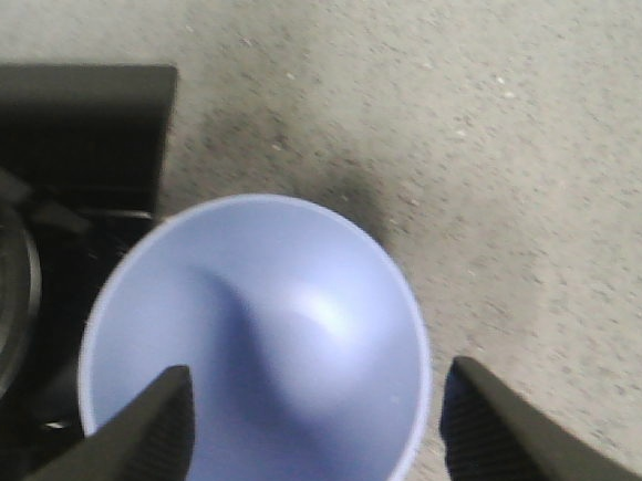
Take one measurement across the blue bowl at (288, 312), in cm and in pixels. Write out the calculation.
Actual size ≈ 15.0 cm
Edge pixels: (81, 362), (428, 362)
Size in pixels = 428 - 81 = 347 px
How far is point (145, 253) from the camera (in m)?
0.249
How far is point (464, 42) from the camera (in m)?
0.338
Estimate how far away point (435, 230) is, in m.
0.308
